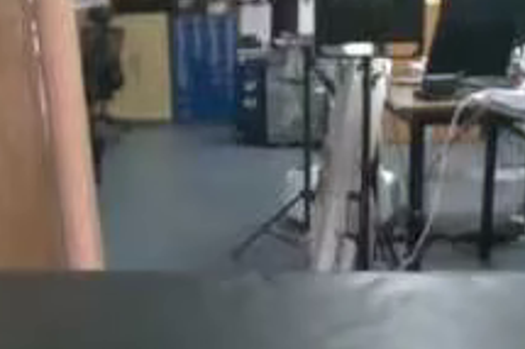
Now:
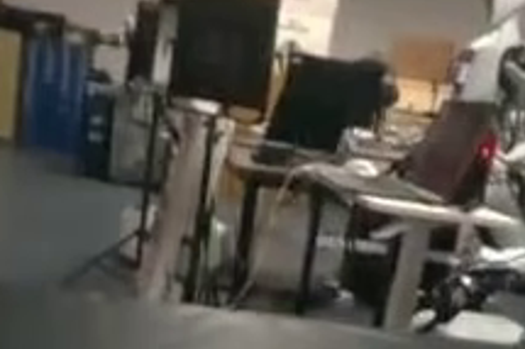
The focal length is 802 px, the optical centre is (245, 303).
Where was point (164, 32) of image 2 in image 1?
out of view
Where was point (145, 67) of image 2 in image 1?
[290, 20]
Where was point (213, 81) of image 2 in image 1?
[361, 17]
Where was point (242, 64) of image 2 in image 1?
out of view
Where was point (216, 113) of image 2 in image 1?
[369, 54]
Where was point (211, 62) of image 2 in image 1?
out of view
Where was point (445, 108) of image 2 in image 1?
out of view
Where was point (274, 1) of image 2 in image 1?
out of view
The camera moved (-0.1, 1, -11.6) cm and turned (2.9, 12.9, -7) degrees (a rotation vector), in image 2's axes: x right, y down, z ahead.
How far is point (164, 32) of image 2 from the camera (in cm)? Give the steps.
In image 1: out of view, so can't triangulate
Depth ≈ 323.1 cm
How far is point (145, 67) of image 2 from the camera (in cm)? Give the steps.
In image 1: (290, 20)
Lens distortion: small
Without the rotation = (290, 20) rotated by (-2.9, -12.9, 7) degrees = (141, 59)
Disparity in y = 59 - 67 = -8 px, too small to triangulate
Depth ≈ 335.7 cm
